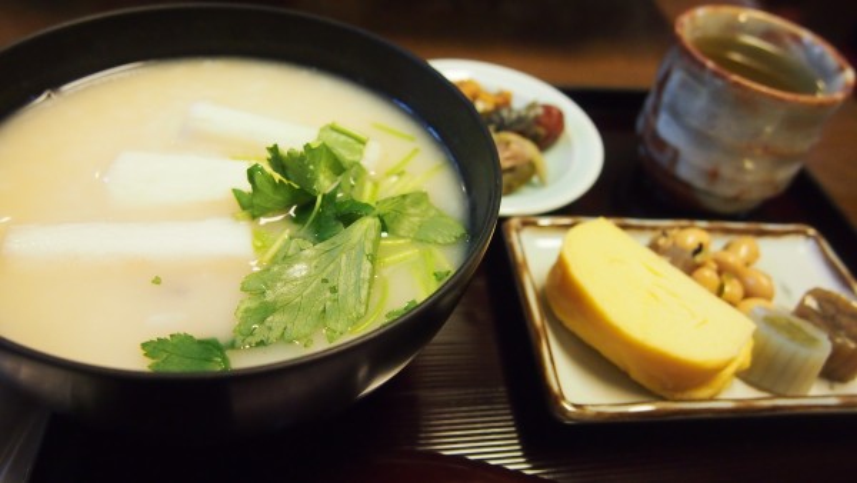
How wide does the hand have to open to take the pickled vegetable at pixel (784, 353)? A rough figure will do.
About 3 centimeters.
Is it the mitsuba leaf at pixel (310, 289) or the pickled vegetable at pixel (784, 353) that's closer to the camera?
The mitsuba leaf is closest.
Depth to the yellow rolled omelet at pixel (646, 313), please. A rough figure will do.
Maybe 30 centimeters.
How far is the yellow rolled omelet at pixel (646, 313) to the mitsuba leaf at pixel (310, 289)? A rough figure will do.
Roughly 11 centimeters.
